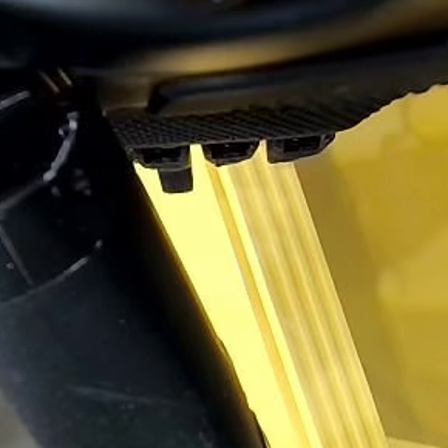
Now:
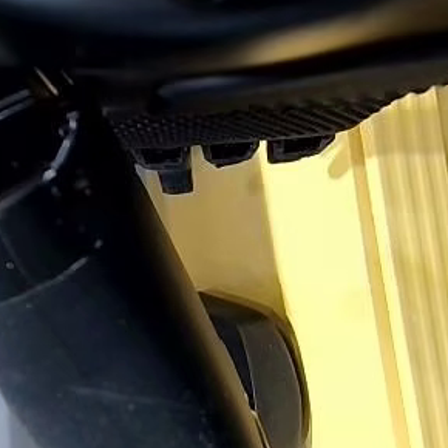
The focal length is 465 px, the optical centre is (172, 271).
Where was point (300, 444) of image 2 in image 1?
out of view
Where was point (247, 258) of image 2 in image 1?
hidden
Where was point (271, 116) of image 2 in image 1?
on the gripper
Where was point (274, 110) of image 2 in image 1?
on the gripper
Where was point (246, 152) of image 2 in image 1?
on the gripper
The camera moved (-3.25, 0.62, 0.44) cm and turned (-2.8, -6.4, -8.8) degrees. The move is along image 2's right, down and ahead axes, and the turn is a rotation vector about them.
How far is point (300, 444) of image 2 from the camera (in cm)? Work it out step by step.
In image 1: out of view, so can't triangulate
Depth by eye ~ 33.8 cm
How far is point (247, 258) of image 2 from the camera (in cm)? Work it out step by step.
In image 1: hidden, so can't triangulate
Depth by eye ~ 37.4 cm
